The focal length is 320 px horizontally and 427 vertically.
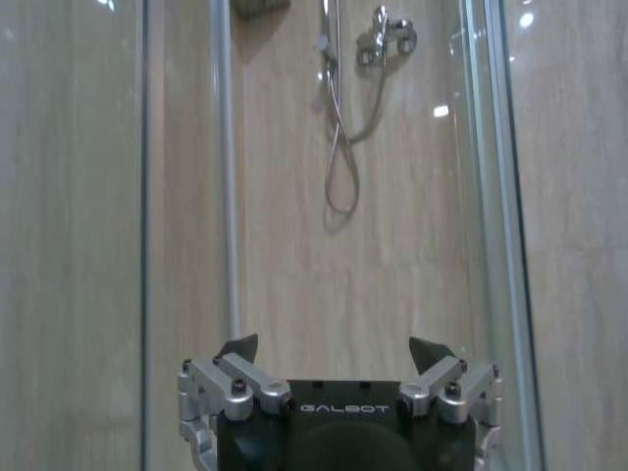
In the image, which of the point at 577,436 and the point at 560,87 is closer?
the point at 577,436

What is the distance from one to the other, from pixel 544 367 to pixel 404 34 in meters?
0.87

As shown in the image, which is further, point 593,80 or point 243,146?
point 243,146

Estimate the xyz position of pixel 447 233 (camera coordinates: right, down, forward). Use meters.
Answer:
(0.400, -0.017, 0.989)

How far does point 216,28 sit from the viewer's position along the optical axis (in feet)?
1.38

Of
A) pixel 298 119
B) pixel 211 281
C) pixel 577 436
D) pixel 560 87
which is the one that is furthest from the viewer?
pixel 298 119

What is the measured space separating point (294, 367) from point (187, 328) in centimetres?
74.4

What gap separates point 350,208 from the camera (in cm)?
108.7

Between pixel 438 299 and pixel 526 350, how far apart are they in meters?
0.38

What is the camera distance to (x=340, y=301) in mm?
1059

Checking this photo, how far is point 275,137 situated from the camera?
119.9 cm

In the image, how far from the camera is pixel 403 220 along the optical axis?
103.3 centimetres

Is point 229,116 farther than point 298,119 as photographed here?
No

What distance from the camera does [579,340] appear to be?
866mm

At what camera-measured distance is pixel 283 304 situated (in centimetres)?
111.3

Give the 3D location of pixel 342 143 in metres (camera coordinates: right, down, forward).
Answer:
(0.086, -0.253, 1.120)

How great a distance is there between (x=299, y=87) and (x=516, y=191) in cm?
81.2

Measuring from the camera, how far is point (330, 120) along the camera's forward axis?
114.3cm

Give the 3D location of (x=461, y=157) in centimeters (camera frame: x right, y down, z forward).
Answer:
(44.9, -19.5, 100.2)

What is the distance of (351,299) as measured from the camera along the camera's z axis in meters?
1.05

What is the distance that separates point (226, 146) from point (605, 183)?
1.03 meters

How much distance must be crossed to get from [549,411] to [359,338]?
53.5 centimetres

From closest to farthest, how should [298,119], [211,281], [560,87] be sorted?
[211,281] → [560,87] → [298,119]
